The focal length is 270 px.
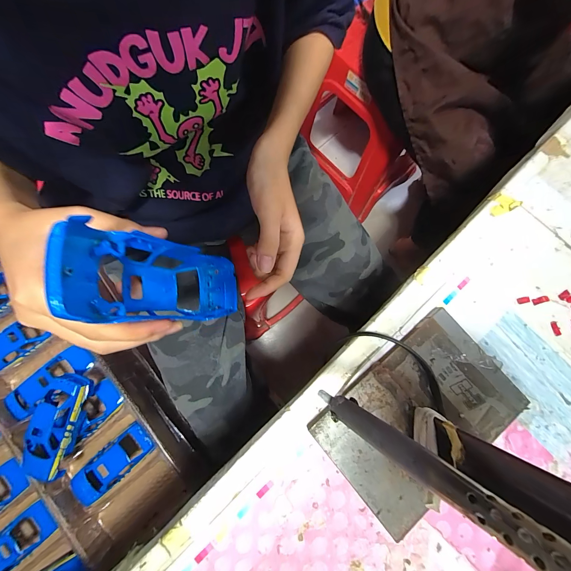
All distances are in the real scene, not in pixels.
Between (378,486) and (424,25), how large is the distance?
0.616 metres

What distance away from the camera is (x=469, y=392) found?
0.698 ft

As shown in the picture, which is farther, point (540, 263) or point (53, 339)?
point (53, 339)

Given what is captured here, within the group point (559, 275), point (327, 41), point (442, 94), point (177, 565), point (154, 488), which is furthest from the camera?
point (442, 94)

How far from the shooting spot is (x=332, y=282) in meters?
0.458

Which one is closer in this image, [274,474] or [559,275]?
[274,474]

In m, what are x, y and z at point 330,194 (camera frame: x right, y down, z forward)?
(0.077, -0.155, 0.458)

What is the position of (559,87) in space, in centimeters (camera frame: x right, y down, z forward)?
(56.1, -40.6, 55.4)

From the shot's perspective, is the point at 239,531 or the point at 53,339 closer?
the point at 239,531

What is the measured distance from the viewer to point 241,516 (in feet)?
0.661

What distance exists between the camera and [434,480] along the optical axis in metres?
0.090

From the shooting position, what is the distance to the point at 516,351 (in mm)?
231

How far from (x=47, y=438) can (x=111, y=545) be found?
195 mm

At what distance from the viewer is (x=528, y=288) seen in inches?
9.63

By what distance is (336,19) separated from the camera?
0.294 metres

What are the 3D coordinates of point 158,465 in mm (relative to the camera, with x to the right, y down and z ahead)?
(-189, 268, 402)

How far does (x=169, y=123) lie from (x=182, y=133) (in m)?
0.019

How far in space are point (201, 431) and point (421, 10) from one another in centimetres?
72.8

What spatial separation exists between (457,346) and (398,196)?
1000 mm

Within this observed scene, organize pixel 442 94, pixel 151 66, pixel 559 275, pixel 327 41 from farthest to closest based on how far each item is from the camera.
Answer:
pixel 442 94 → pixel 327 41 → pixel 559 275 → pixel 151 66

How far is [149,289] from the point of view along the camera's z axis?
0.201 m

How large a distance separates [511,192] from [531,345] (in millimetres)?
143

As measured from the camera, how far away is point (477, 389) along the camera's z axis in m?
0.213
